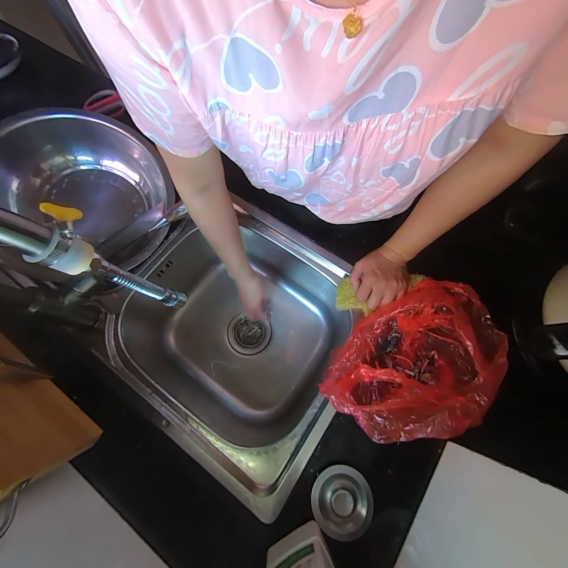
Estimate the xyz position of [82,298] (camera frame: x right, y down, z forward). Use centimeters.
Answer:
(-31.2, 2.2, 38.4)

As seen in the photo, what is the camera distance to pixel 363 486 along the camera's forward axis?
1.135 ft

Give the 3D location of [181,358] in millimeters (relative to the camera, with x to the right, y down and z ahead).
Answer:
(-240, 175, 579)

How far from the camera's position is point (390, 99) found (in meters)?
0.208

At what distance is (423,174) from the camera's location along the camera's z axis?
24.5 cm

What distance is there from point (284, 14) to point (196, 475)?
525 mm

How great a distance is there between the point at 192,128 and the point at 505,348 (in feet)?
1.510

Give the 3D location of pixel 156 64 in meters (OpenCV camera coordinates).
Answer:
(-0.104, -0.178, 0.201)

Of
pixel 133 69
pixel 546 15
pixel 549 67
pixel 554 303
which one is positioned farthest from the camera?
pixel 554 303

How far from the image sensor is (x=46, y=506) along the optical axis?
0.286 m

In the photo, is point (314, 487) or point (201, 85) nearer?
point (201, 85)

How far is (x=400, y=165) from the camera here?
0.274 meters

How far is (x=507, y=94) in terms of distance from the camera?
6.96 inches

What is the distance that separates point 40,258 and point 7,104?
1128 millimetres

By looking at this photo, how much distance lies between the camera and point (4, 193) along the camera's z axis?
61.7 cm

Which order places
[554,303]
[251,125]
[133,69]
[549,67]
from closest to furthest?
[549,67] < [133,69] < [251,125] < [554,303]

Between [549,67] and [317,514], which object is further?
[317,514]

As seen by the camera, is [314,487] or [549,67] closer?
[549,67]

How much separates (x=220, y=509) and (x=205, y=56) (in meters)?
0.524

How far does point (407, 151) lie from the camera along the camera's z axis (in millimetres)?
251

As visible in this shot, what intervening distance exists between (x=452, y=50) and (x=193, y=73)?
199 mm

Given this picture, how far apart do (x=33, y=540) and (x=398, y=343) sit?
50.8cm

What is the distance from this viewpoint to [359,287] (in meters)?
0.422
